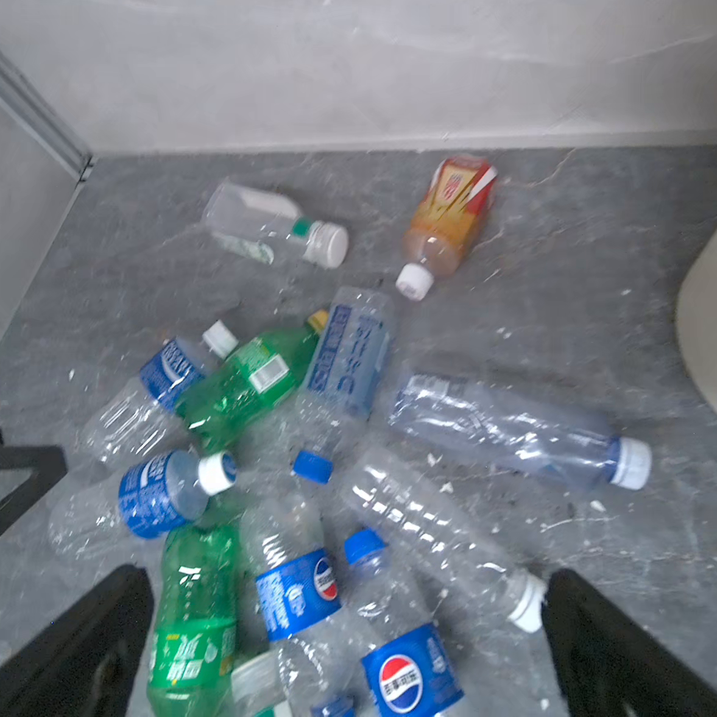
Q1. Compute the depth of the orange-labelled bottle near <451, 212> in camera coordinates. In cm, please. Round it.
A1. 37

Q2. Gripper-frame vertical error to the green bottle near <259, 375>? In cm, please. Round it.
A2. down by 9

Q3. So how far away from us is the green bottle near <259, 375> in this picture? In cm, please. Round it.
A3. 36

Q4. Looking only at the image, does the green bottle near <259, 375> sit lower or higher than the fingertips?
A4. higher

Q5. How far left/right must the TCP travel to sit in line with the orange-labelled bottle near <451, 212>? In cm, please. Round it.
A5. right by 10

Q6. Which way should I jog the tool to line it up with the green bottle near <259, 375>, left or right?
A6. left

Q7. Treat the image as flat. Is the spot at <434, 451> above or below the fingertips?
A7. above

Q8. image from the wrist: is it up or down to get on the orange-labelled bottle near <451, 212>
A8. up

